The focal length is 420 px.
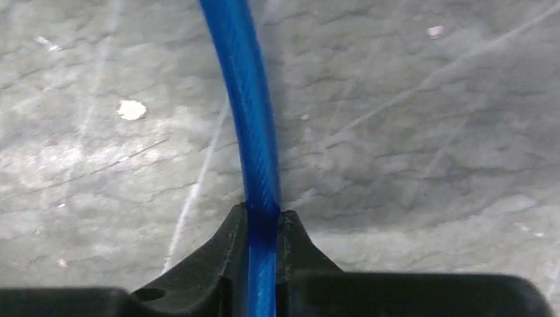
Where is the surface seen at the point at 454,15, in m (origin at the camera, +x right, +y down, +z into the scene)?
(0.054, -0.044, 0.128)

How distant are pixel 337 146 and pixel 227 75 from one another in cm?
4.4

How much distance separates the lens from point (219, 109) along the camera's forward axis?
136 mm

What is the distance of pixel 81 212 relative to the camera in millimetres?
148

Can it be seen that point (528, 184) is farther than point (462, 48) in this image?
Yes

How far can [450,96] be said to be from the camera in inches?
5.46

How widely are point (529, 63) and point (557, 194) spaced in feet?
0.183

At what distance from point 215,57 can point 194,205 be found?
5.3cm

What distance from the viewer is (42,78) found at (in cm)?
12.9

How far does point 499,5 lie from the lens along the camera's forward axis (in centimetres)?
12.8

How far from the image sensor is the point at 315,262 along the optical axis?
93 millimetres

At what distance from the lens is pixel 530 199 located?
0.517 ft

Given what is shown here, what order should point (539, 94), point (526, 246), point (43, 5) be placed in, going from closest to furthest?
point (43, 5) → point (539, 94) → point (526, 246)

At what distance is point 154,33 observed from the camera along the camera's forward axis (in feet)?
0.411

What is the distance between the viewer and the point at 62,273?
15.9cm

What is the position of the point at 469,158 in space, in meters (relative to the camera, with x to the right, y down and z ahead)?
(0.068, 0.000, 0.149)

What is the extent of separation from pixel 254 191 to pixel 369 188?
42mm

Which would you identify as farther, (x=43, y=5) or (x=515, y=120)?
(x=515, y=120)

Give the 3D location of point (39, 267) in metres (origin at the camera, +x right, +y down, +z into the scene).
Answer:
(-0.091, 0.041, 0.157)

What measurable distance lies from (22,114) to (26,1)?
3.5cm

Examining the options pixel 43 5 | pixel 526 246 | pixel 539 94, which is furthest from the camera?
pixel 526 246
